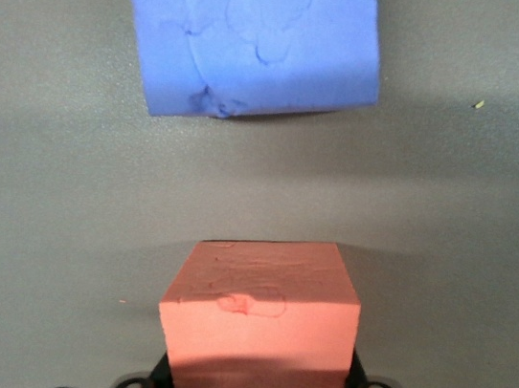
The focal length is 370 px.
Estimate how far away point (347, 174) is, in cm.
15.9
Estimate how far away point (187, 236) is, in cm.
17.0
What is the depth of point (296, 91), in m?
0.095
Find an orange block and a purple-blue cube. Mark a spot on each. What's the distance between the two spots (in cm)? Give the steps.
Orange block: at (259, 318), depth: about 11.5 cm
Purple-blue cube: at (257, 53), depth: about 9.2 cm
Offset in the image plane: about 7.2 cm
Depth offset = 11.5 - 9.2 = 2.3 cm
Total distance = sqrt(offset in the image plane^2 + depth offset^2) = sqrt(7.2^2 + 2.3^2) = 7.6 cm
